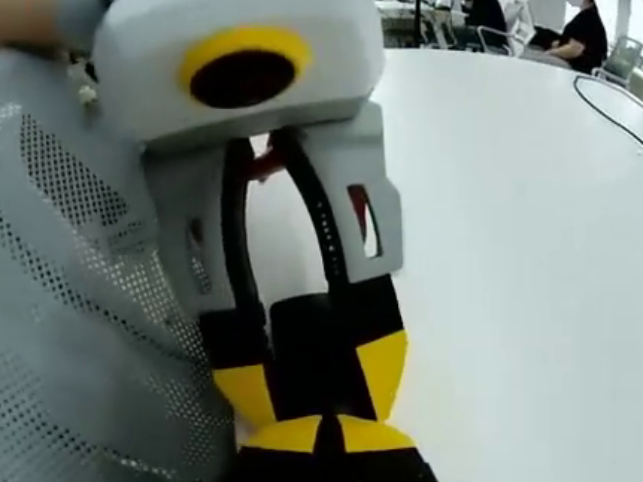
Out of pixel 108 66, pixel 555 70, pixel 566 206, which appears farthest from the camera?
pixel 555 70

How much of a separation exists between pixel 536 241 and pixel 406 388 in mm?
147

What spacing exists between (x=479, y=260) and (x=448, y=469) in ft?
0.42

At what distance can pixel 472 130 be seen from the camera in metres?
0.31

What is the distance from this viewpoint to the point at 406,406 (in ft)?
0.43

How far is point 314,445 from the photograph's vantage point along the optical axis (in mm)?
77

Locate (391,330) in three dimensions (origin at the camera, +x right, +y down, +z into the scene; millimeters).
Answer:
(26, 33, 112)

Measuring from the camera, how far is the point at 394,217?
113 millimetres

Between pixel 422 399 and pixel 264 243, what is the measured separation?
142mm

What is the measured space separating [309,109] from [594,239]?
247 mm

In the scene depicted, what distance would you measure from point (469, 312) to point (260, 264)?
13.3 cm

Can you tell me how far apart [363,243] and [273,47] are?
0.248ft

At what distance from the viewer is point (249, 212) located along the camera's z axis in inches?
9.47

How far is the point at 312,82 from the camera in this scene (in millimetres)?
71

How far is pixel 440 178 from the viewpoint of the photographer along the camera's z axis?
0.813ft

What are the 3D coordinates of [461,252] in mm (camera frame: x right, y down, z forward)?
(92, 6, 192)

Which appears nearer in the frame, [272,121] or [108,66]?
[108,66]

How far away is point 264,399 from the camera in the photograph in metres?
0.11

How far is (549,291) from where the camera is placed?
0.16 metres

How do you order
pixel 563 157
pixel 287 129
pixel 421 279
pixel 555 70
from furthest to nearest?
pixel 555 70, pixel 563 157, pixel 421 279, pixel 287 129

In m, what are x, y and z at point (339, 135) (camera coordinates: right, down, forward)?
(0.006, -0.038, 0.107)

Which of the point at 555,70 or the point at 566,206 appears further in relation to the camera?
the point at 555,70

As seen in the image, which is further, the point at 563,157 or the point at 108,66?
the point at 563,157
